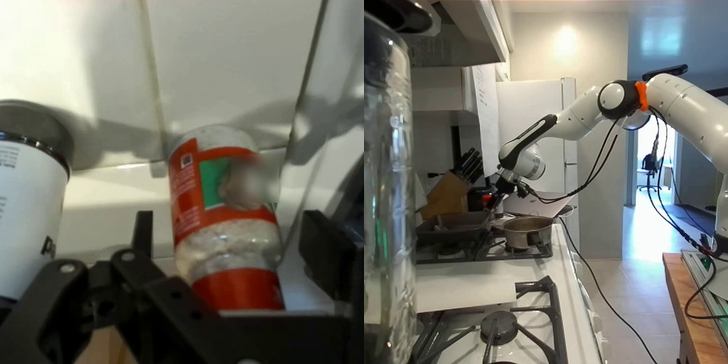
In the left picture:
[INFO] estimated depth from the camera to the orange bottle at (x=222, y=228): 5.4 inches
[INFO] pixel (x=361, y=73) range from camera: 6.3 inches
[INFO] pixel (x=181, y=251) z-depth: 5.6 inches
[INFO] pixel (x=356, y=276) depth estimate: 4.1 inches
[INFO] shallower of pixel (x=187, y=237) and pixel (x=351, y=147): Pixel (x=187, y=237)
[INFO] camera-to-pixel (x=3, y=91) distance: 5.7 inches
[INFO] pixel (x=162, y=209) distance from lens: 8.8 inches
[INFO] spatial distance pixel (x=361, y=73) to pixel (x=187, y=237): 4.0 inches
